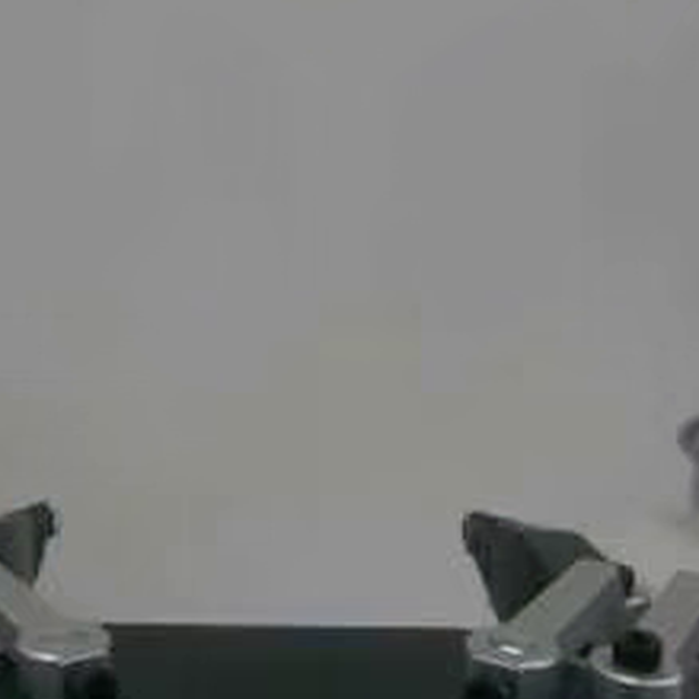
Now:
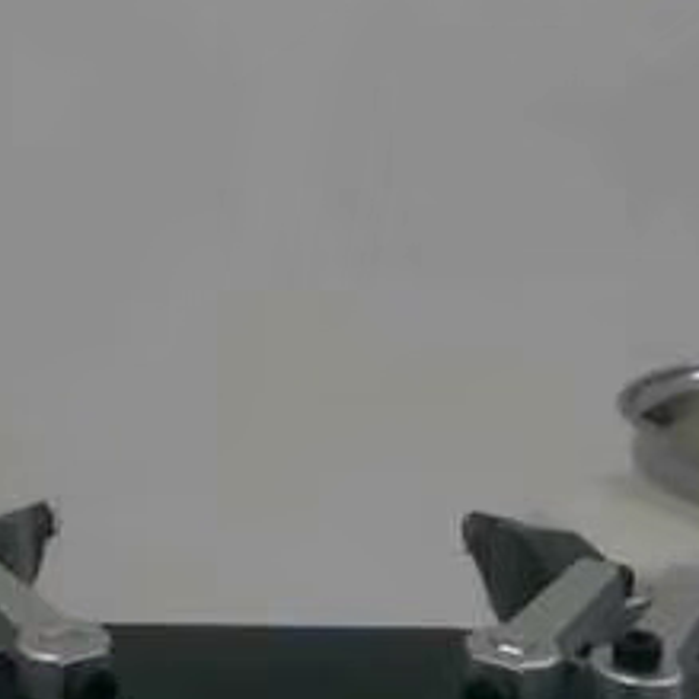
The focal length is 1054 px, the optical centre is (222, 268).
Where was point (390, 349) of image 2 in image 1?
[448, 372]
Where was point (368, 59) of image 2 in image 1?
[439, 81]
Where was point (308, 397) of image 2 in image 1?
[362, 415]
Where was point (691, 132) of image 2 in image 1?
out of view
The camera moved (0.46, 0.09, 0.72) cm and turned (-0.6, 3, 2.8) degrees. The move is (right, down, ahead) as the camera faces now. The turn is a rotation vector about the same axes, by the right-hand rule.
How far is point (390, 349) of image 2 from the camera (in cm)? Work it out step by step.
Same point in image 1: (448, 372)
Lens distortion: small
Corrected for the turn = (448, 372) rotated by (0.6, -3, -2.8) degrees = (395, 350)
Disparity in x = 395 - 390 = 5 px, too small to triangulate
Depth by eye ≈ 67.2 cm
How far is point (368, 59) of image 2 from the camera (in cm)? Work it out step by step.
Same point in image 1: (439, 81)
Lens distortion: small
Corrected for the turn = (439, 81) rotated by (0.6, -3, -2.8) degrees = (373, 62)
Disparity in x = 373 - 368 = 5 px, too small to triangulate
Depth by eye ≈ 66.1 cm
